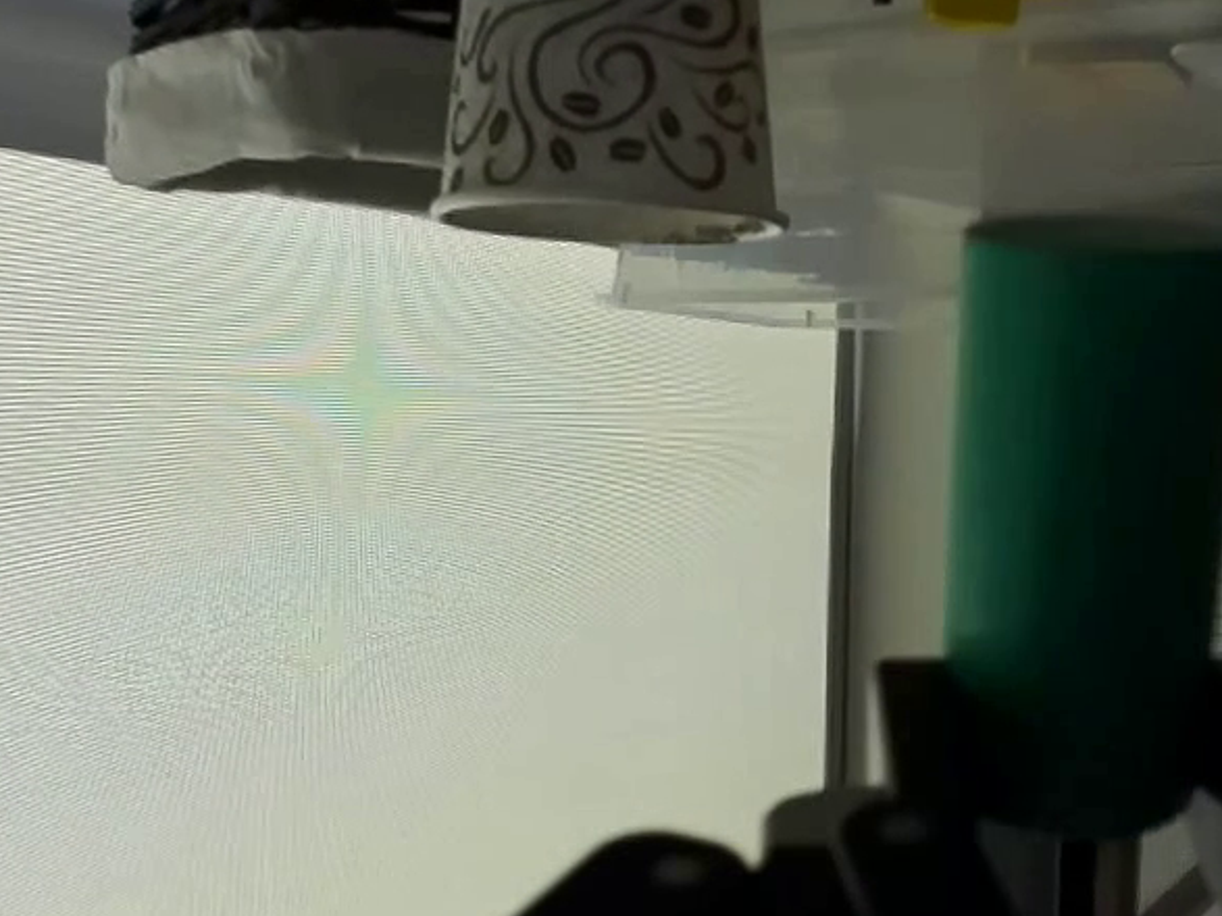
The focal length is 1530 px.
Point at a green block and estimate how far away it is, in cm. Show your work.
Pixel: (1102, 492)
Edge pixels: (1053, 829), (1114, 220)
Apparent size = sqrt((1114 - 1053)^2 + (829 - 220)^2) = 612 px
True size ≈ 5.9 cm
Distance from the camera = focal length * true size / apparent size = 1530 * 5.9 / 612 = 14.8 cm
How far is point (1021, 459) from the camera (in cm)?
14.5
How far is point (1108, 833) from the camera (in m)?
0.153
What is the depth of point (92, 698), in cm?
69.6
